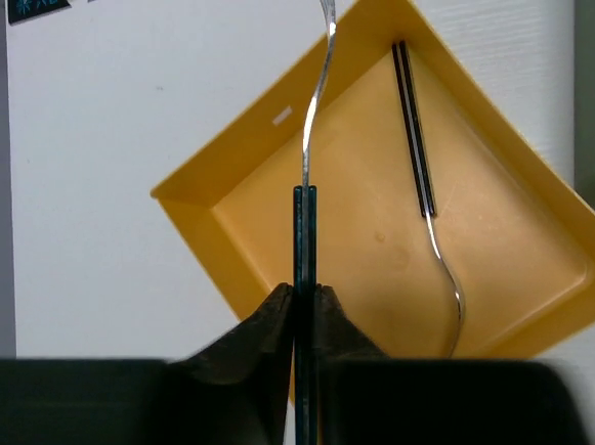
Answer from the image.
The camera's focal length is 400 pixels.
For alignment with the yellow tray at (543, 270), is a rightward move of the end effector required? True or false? true
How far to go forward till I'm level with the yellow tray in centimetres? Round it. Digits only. 6
